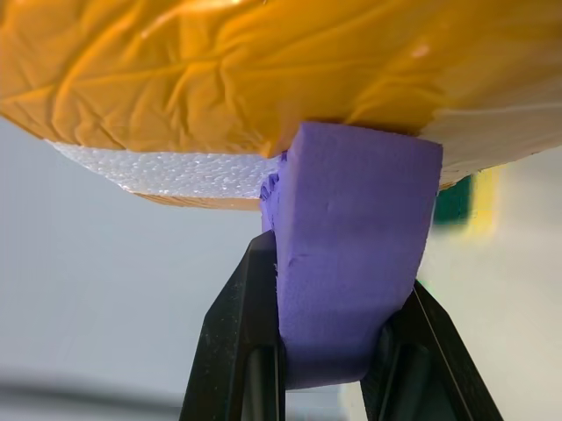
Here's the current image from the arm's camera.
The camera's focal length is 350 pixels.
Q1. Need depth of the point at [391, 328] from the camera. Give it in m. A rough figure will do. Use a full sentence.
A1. The point at [391, 328] appears at a camera distance of 0.06m.

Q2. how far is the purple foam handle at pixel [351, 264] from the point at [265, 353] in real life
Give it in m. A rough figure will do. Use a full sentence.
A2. The vector from the point at [265, 353] to the purple foam handle at pixel [351, 264] has a length of 0.02m.

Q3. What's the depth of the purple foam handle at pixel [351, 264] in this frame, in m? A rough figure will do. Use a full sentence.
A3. The estimated depth of the purple foam handle at pixel [351, 264] from the camera is 0.06m.

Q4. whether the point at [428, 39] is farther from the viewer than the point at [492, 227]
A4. nope

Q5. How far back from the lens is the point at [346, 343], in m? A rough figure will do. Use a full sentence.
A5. In this image, the depth of the point at [346, 343] is roughly 0.07m.

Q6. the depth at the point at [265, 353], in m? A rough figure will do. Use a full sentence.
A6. The z-distance from the camera to the point at [265, 353] is 0.06m.

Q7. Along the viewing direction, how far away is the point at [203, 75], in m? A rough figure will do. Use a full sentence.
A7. The distance from the camera to the point at [203, 75] is 0.05m.

